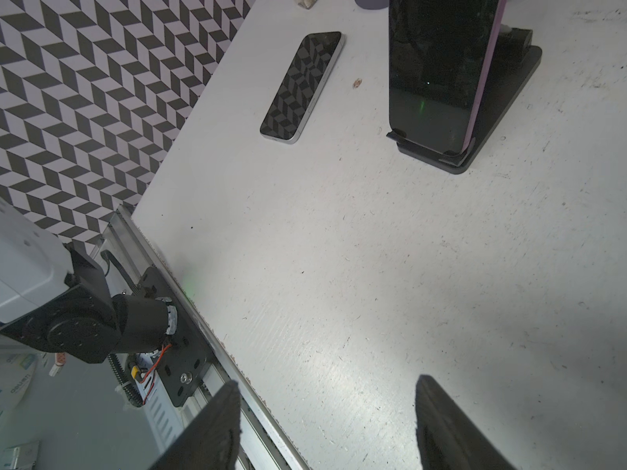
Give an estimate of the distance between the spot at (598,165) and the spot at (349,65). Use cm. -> 25.9 cm
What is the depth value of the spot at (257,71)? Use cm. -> 42.9 cm
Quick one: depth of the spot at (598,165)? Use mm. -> 185 mm
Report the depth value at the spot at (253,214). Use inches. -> 13.0 in
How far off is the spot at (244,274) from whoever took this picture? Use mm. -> 308 mm
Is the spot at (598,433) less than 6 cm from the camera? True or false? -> false
